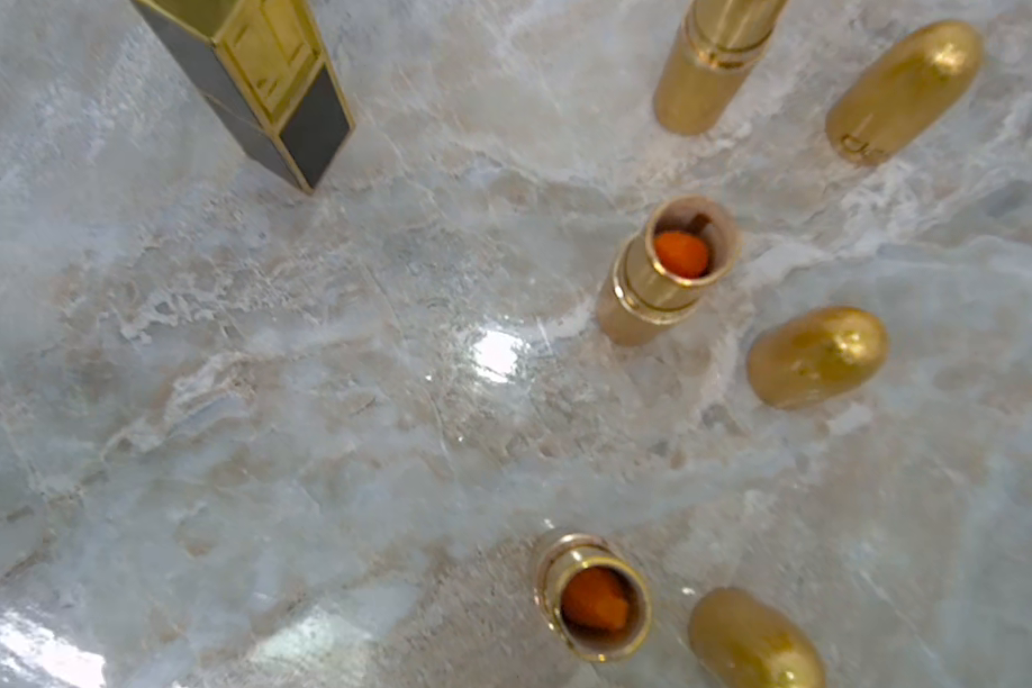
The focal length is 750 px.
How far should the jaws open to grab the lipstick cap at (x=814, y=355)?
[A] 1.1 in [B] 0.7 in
B
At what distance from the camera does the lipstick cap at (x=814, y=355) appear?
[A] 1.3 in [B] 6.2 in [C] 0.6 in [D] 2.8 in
B
